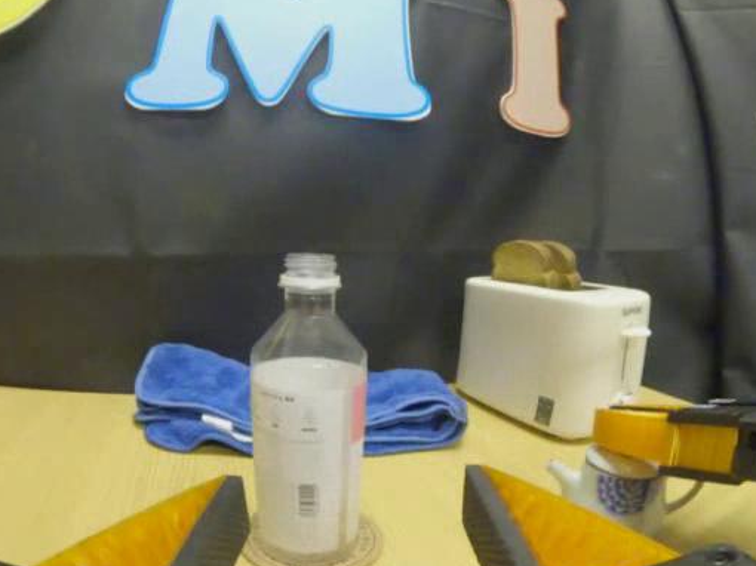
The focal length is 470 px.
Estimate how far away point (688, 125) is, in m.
0.688
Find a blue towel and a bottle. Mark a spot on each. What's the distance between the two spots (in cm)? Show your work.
Blue towel: pixel (193, 384), depth ≈ 51.4 cm
Bottle: pixel (306, 357), depth ≈ 23.1 cm
Difference in the image plane ≈ 18.5 cm
Depth difference = 51.4 − 23.1 = 28.3 cm
Straight-line distance = √(difference in the image plane² + depth difference²) = √(18.5² + 28.3²) = 33.8 cm
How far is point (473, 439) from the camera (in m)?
0.467
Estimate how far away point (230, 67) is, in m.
0.523
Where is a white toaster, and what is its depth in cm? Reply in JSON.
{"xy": [549, 340], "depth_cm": 45.5}
